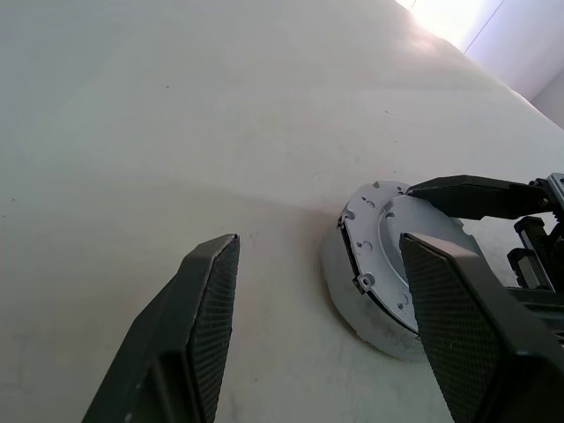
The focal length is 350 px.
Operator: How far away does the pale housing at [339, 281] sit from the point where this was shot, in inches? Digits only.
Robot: 6.3
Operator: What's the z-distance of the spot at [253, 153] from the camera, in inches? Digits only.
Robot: 9.2
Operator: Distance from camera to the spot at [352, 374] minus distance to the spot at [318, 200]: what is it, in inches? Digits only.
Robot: -2.7
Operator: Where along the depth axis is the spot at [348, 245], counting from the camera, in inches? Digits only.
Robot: 6.3
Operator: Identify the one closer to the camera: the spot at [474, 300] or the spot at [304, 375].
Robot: spot at [474, 300]
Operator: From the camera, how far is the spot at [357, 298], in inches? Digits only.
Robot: 5.9
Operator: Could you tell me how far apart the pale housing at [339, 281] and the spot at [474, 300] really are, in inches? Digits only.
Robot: 3.8
